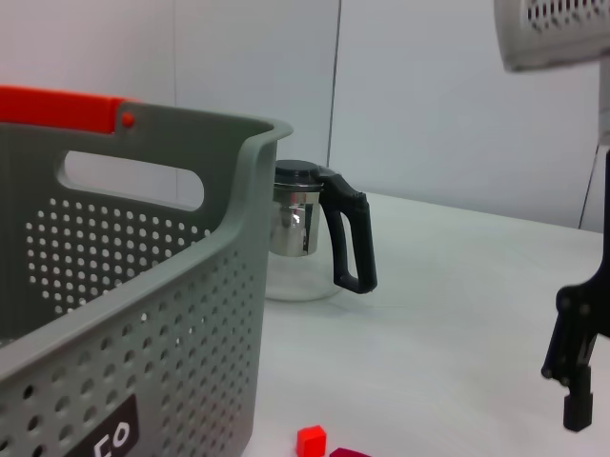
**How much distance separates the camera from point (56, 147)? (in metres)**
I'd estimate 0.390 m.

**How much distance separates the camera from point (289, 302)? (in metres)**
I'd estimate 0.551 m.

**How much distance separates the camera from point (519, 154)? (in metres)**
I'd estimate 0.858 m.

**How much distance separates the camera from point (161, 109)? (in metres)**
I'd estimate 0.356 m.

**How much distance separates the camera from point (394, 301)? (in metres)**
I'd estimate 0.570 m.

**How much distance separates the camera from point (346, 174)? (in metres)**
I'd estimate 0.970 m.

